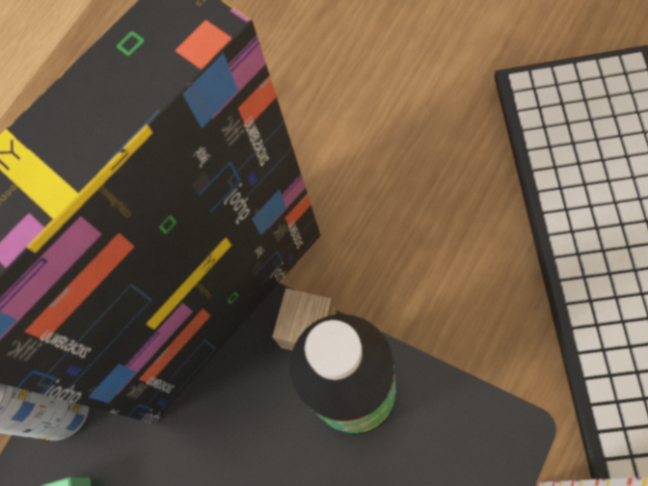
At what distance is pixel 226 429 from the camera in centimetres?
53.7

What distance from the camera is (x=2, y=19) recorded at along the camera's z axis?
1.888 metres

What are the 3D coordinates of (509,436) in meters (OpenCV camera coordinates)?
(0.139, 0.145, 0.514)

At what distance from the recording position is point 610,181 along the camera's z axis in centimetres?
55.9

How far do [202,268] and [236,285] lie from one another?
0.227ft

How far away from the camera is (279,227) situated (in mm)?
496

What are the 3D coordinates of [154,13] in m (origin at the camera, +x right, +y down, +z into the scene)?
(-0.081, -0.110, 0.321)

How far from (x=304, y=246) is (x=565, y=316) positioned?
211mm

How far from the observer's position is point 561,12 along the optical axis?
24.96 inches

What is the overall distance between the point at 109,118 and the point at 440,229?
33.7cm

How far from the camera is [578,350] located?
516 mm

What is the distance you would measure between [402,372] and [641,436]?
17.3cm

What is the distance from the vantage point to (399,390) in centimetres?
53.4

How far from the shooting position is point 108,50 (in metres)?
0.316

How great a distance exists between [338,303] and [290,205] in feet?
0.369

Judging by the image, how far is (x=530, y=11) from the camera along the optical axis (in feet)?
2.093

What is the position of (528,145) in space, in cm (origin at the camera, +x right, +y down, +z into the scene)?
(17.1, -8.2, 57.4)

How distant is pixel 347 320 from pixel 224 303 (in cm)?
12.5
